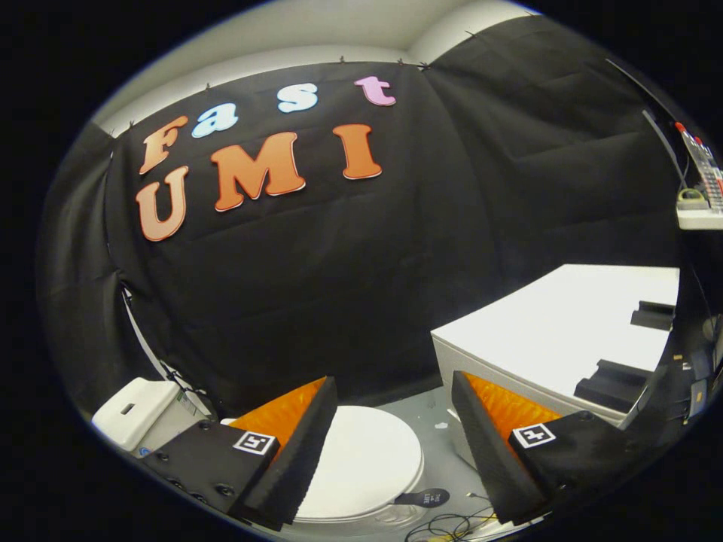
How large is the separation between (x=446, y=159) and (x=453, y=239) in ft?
1.631

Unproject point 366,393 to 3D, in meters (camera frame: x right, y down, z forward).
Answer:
(0.008, 0.802, 1.256)

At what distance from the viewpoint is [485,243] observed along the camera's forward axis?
117.8 centimetres

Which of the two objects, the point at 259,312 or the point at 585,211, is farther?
the point at 259,312

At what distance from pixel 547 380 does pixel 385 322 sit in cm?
96.2

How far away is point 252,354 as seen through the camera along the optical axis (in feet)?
3.598

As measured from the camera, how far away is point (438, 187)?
1.116m

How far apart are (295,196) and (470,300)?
1.038m

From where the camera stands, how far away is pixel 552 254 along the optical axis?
2.755 ft

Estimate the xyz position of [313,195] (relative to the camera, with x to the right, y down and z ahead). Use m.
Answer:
(-0.213, -0.374, 1.011)

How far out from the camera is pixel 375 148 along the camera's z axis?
3.447 feet

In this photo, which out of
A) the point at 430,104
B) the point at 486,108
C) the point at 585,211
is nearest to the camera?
the point at 585,211

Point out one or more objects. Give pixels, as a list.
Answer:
- grey floor (443,452)
- toilet lid (364,460)

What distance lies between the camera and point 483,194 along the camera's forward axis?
1116 millimetres

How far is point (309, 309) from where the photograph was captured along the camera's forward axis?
1.084m

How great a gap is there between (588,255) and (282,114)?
5.080ft

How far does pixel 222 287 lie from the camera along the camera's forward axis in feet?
3.265
